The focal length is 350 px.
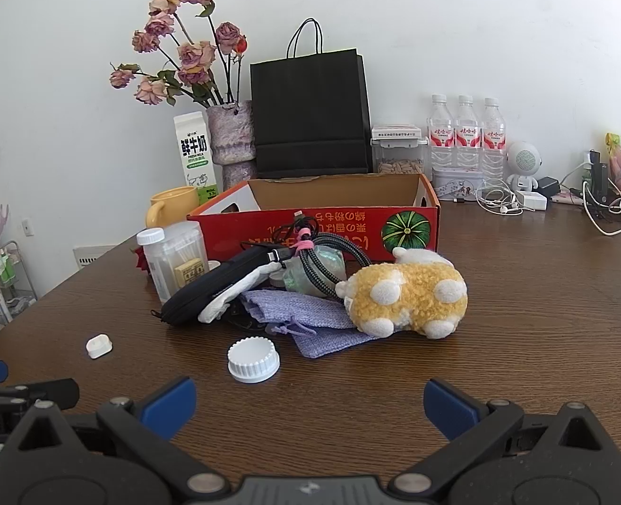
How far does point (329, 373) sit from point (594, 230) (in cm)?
58.4

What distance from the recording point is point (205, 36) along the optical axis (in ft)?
2.641

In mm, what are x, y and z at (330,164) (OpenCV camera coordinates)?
(43, -193, 755)

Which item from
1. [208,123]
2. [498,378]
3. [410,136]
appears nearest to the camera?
[498,378]

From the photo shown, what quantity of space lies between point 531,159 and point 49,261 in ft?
6.205

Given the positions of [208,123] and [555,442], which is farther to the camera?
[208,123]

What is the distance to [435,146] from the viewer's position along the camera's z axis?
72.9 cm

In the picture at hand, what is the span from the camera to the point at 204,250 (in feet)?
1.256

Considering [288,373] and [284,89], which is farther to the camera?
[284,89]

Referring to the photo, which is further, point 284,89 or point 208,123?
point 208,123

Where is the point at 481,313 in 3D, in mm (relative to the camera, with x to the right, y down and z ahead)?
(164, 55, 306)

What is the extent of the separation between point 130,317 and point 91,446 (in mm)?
331

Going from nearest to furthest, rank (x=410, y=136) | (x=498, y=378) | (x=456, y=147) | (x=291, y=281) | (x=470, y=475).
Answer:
(x=470, y=475) → (x=498, y=378) → (x=291, y=281) → (x=410, y=136) → (x=456, y=147)

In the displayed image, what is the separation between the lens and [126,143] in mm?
1002

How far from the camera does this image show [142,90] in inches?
26.19

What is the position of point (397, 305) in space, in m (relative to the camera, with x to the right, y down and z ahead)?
(0.066, 0.040, 0.260)

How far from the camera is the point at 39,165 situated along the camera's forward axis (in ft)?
3.782

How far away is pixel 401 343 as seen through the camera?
27.9 centimetres

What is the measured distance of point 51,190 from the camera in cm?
118.2

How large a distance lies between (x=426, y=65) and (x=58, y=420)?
2.853 ft

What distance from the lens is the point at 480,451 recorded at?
5.9 cm

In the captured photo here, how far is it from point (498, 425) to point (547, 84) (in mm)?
889

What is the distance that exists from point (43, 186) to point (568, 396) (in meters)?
1.726
